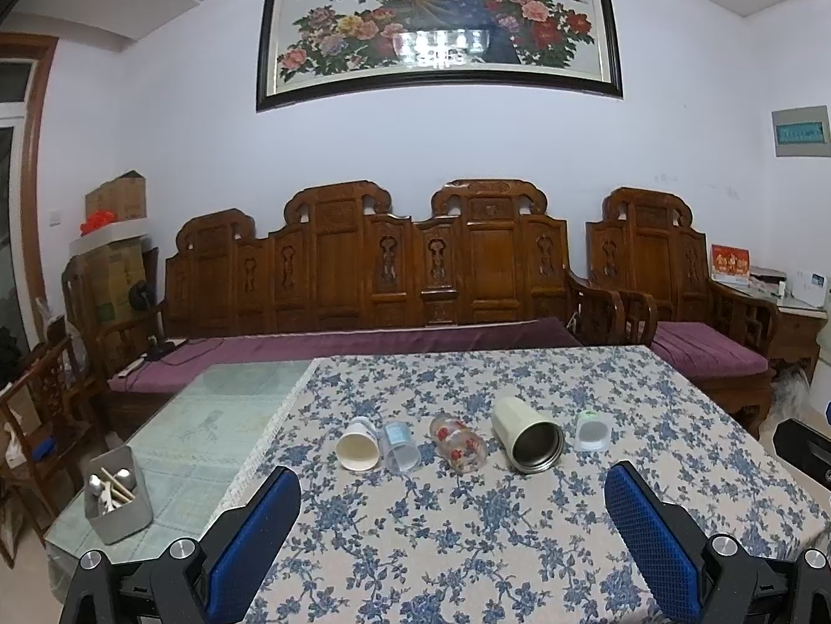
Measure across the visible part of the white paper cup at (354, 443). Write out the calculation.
Actual span ≈ 6.8 cm
Opposite edges: (336, 443), (378, 443)
Span in the image = 378 − 336 = 42 px
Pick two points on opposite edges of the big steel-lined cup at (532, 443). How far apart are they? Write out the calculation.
Actual span ≈ 13.0 cm
Opposite edges: (493, 416), (556, 460)
Span in the image = √((556 − 493)² + (460 − 416)²) = 77 px
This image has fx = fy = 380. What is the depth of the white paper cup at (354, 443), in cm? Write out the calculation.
Distance = focal length × actual span / span in the image = 380 × 6.8 / 42 = 61.5 cm
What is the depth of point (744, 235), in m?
1.599
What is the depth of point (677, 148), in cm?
148.6
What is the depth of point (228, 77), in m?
1.320
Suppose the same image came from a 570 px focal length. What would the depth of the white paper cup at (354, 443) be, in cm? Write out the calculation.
Distance = focal length × actual span / span in the image = 570 × 6.8 / 42 = 92.3 cm
